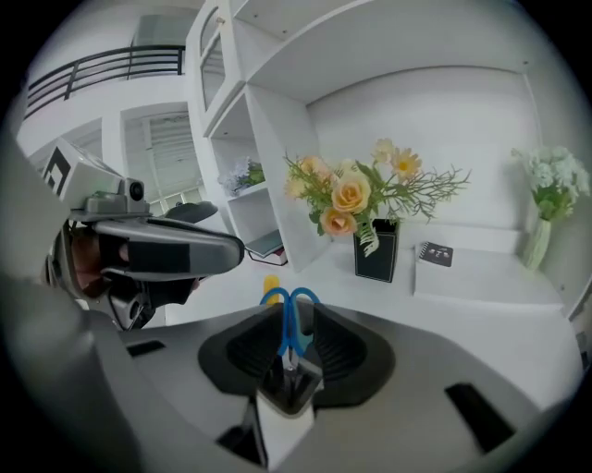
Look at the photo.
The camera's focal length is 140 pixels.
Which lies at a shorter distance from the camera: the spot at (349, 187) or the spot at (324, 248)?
The spot at (349, 187).
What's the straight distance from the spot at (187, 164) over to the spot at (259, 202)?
184 inches.
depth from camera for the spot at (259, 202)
23 inches.
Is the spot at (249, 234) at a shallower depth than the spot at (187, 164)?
Yes.
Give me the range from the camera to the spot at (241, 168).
16 inches.
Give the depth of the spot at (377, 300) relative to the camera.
10 inches.
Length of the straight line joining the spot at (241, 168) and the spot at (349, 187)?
16 inches.
